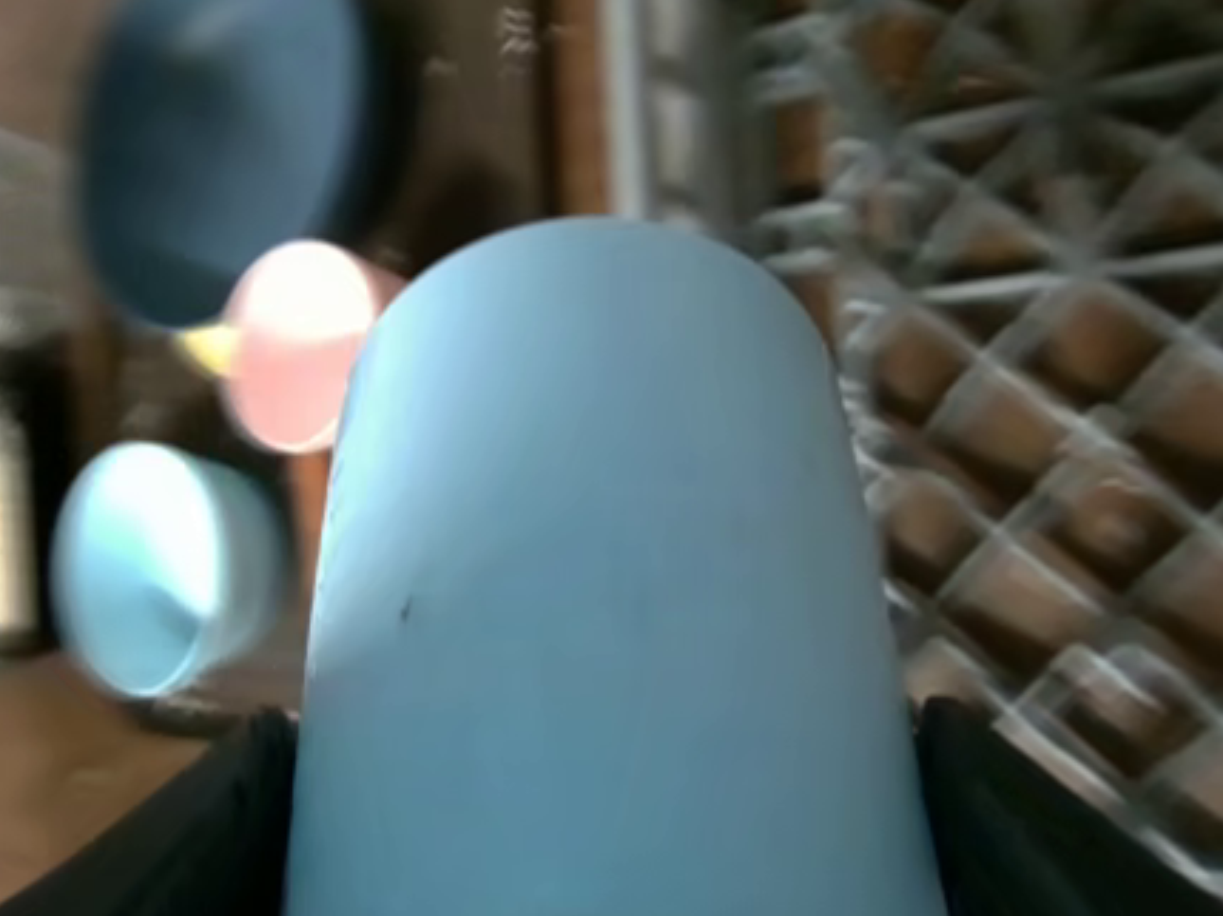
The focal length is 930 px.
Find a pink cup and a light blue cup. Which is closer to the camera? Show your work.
Pink cup: at (305, 305), depth ≈ 36.5 cm
Light blue cup: at (169, 550), depth ≈ 49.1 cm
Comparison: 36.5 < 49.1
Closer to the camera: pink cup
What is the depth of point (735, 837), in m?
0.07
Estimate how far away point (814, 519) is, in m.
0.09
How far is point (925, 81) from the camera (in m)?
0.30
